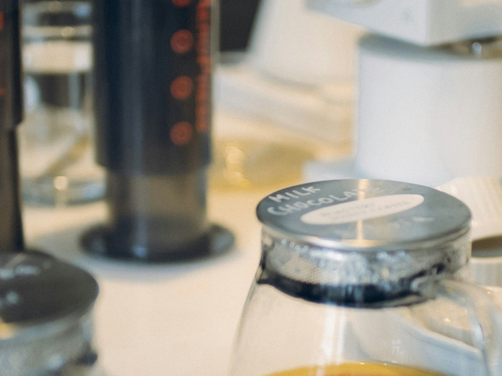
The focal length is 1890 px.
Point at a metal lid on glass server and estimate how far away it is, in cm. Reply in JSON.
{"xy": [360, 240], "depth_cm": 71.3}
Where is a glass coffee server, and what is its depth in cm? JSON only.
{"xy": [373, 343], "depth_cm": 75.6}
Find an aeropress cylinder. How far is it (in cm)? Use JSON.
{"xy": [155, 66], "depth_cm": 98.9}
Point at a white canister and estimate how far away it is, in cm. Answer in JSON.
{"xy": [439, 110], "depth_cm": 107.8}
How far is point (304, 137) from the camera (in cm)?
131.0
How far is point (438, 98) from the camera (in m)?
1.075
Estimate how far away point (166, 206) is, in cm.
104.1
